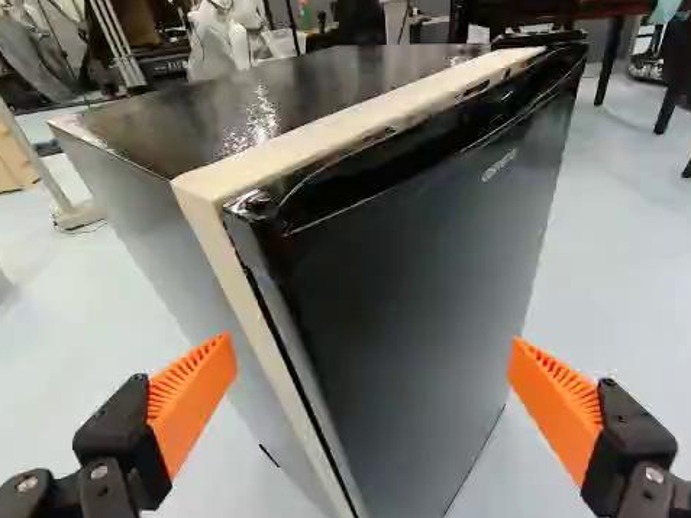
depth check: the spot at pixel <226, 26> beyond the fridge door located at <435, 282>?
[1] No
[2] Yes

[2] Yes

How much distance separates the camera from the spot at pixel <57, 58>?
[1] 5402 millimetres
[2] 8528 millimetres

[1] 5402 millimetres

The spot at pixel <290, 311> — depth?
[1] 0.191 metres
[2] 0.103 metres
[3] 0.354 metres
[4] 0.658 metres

[1] 0.191 metres

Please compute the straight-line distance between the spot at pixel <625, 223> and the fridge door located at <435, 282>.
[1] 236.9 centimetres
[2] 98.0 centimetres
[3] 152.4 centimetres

[3] 152.4 centimetres

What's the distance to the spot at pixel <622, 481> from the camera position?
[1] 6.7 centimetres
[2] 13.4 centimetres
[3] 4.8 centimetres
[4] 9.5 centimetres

[4] 9.5 centimetres

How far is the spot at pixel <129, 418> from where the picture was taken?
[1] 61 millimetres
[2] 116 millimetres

[2] 116 millimetres

